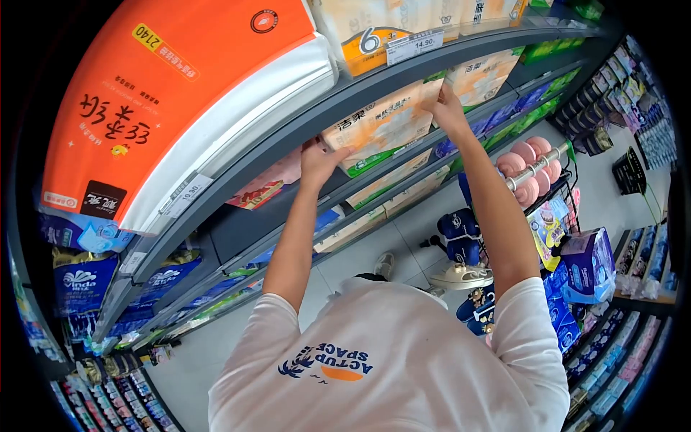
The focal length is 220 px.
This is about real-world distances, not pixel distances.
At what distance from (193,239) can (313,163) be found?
23.54 inches

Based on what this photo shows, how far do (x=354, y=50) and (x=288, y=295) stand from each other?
381mm

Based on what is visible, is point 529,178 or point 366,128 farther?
point 529,178

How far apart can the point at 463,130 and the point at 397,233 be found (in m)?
1.152

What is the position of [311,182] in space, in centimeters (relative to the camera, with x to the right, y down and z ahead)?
(-6.3, -7.0, 38.0)

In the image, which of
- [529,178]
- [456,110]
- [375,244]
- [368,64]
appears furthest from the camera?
[375,244]

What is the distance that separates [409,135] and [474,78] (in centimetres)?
23.1

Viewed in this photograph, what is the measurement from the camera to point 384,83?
23.8cm

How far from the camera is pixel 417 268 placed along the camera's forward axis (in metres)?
1.392

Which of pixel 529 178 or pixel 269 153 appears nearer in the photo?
pixel 269 153

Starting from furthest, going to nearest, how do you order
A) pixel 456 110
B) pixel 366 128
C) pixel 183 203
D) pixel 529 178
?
pixel 529 178
pixel 366 128
pixel 456 110
pixel 183 203

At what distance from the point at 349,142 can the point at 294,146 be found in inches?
6.21

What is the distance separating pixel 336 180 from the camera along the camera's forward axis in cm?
69.3

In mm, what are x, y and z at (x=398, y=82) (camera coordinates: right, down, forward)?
(68, -186, 247)

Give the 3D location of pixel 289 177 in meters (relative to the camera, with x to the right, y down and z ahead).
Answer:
(-0.157, -0.121, 0.578)

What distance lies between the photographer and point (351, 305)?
15.03 inches

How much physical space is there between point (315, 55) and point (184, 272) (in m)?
0.797

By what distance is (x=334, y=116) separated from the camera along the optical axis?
259 millimetres

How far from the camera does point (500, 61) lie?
0.324 m

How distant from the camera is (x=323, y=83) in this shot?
23.2 cm

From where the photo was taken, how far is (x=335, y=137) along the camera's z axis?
365 millimetres

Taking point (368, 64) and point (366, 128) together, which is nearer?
point (368, 64)

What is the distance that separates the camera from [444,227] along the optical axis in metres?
0.704
